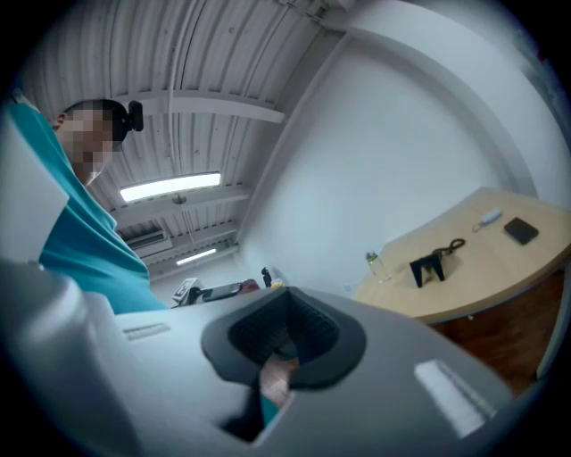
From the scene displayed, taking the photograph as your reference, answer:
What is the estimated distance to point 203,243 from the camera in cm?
388.0

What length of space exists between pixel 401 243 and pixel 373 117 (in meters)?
1.077

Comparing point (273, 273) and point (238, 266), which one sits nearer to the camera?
point (273, 273)

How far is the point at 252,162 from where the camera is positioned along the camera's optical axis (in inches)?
87.49

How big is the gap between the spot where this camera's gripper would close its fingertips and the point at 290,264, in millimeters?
2391

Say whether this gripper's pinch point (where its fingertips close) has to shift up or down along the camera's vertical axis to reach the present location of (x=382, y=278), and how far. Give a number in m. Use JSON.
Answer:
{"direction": "down", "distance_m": 0.215}

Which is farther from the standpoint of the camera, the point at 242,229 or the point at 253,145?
the point at 242,229

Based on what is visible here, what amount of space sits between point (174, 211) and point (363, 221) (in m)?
2.707

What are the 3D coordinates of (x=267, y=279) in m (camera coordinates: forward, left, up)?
(2.887, 0.459, -1.258)

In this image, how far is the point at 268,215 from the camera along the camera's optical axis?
2.496 meters

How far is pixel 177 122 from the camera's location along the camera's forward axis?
1.015m

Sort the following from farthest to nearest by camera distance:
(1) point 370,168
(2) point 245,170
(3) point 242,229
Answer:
1. (3) point 242,229
2. (2) point 245,170
3. (1) point 370,168

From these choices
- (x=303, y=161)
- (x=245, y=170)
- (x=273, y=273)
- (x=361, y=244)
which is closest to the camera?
(x=361, y=244)

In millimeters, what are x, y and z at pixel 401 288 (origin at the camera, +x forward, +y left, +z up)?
(413, -458, -260)

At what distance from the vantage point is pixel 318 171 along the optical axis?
146.3 centimetres

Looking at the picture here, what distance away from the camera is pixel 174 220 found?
235.5 cm

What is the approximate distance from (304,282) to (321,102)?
258.2 cm

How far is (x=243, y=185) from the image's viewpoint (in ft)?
8.570

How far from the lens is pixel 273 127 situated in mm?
1605

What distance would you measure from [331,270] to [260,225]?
1695 mm

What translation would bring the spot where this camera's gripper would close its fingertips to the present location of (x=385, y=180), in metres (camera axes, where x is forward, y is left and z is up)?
(0.870, -0.849, 0.424)

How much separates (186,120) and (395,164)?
211.7 centimetres

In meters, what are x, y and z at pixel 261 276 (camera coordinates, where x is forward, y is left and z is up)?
(3.644, 0.730, -1.484)

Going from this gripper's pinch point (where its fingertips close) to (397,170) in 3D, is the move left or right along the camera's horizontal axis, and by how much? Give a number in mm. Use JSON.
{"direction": "right", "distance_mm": 906}

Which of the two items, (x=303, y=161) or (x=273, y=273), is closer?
(x=303, y=161)

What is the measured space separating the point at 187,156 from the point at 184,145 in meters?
0.177

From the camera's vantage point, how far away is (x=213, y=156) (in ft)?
5.608
